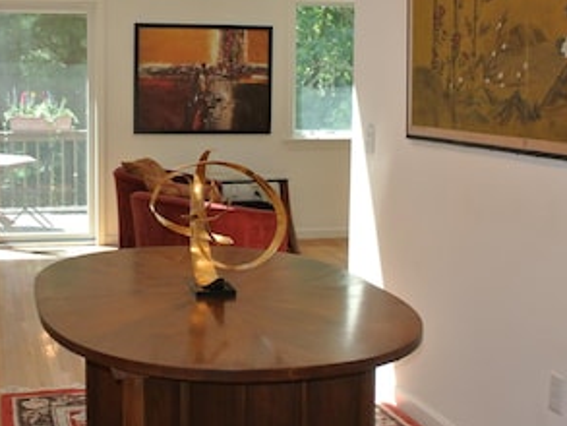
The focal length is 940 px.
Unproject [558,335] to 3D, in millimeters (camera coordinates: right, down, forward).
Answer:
(790, 354, 2863)

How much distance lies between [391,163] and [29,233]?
170 inches

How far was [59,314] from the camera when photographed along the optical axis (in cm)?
242

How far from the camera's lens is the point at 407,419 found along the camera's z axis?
379 centimetres

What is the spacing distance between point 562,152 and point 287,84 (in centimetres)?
517

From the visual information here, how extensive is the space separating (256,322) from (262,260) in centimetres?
35

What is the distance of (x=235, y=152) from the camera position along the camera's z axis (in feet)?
25.3

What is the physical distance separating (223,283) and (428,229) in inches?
46.5

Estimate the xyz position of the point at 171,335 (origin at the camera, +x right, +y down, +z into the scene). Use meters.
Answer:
(-0.27, 0.29, 2.25)

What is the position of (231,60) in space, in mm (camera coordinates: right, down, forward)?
(-426, -1235, 7612)

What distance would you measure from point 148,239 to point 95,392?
2178mm

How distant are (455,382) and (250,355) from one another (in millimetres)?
1535

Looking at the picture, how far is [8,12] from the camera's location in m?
7.11

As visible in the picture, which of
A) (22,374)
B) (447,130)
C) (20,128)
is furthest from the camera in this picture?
(20,128)

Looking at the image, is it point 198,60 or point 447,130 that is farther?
point 198,60

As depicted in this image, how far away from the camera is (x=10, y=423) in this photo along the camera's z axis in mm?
3595

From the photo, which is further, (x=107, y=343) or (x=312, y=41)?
(x=312, y=41)

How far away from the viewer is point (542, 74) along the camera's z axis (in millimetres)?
2819

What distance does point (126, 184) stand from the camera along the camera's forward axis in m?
5.91

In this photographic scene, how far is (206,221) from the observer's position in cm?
265

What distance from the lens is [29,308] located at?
5.35m

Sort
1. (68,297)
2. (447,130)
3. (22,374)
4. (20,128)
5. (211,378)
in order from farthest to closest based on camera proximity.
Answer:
(20,128) → (22,374) → (447,130) → (68,297) → (211,378)

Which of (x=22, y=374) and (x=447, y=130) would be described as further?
(x=22, y=374)
